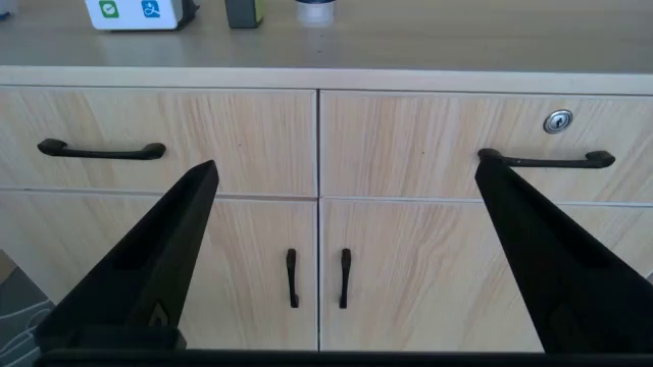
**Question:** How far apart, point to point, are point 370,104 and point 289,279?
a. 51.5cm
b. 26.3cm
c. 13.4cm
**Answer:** b

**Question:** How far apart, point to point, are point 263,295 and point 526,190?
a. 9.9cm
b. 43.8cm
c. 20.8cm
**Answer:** b

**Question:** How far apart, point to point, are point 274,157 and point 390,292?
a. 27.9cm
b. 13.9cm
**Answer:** a

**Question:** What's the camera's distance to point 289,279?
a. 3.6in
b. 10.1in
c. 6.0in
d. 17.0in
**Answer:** d

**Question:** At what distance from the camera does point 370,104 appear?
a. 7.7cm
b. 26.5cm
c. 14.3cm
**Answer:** b

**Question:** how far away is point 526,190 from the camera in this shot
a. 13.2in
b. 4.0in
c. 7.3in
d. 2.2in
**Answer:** b

